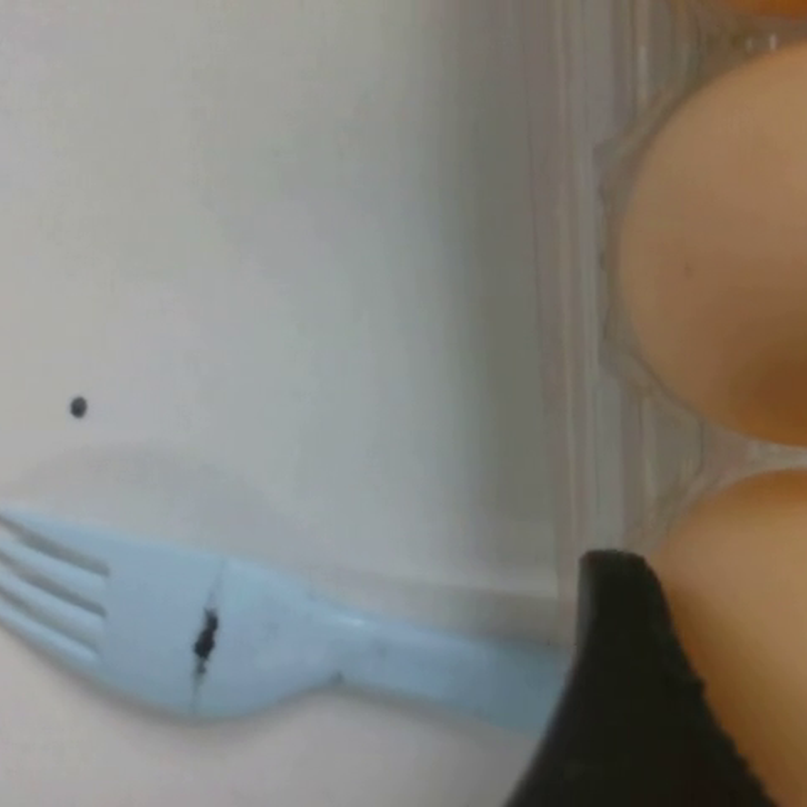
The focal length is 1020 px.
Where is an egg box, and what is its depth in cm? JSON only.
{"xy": [621, 68], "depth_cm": 13.6}
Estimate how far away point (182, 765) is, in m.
0.164
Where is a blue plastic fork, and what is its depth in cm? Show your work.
Location: (190, 631)
Endpoints: (250, 714), (282, 576)
Apparent size = √((282 − 250)² + (714 − 576)²) = 142 px
True size ≈ 2.1 cm
Distance from the camera = focal length × true size ÷ apparent size = 1020 × 2.1 ÷ 142 = 15.1 cm
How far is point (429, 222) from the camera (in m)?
0.147
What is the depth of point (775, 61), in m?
0.105
